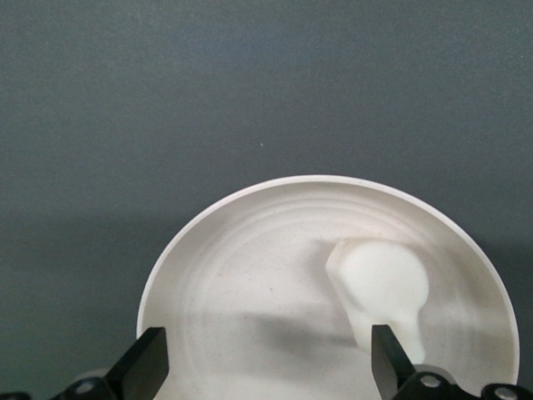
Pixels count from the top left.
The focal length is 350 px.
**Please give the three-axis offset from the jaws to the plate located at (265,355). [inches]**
0.3 in to the left, 1.0 in down, 1.8 in forward.

